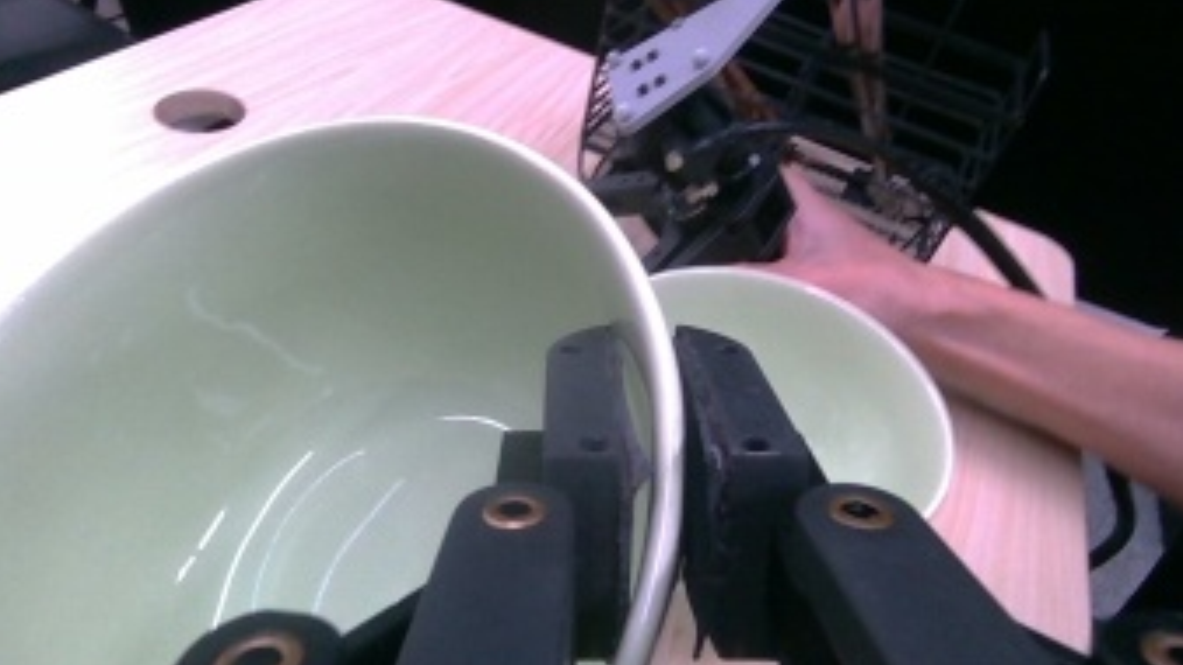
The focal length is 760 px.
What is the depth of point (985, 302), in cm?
34.4
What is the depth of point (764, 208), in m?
0.315
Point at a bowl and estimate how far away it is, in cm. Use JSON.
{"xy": [852, 383], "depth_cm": 27.5}
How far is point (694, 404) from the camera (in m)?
0.087
